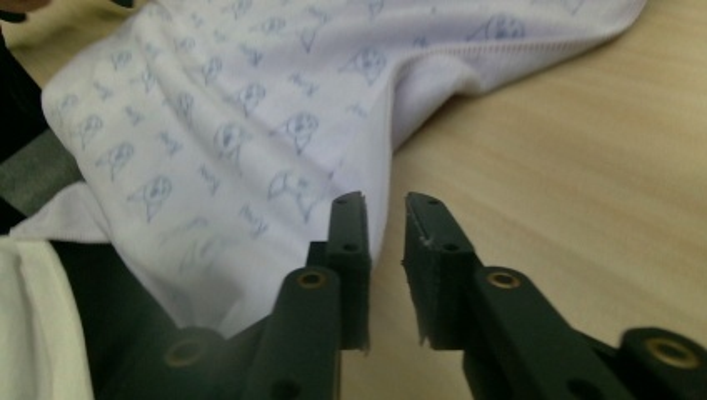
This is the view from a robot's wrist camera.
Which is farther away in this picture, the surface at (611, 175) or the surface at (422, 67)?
The surface at (422, 67)
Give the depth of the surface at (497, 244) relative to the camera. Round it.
15 centimetres
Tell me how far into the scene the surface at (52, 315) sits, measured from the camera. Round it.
23 centimetres
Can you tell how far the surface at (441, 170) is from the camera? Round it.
17 centimetres
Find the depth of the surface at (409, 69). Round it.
20 centimetres
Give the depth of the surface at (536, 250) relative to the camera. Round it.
14 centimetres
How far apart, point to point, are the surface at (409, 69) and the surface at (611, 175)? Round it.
11 centimetres
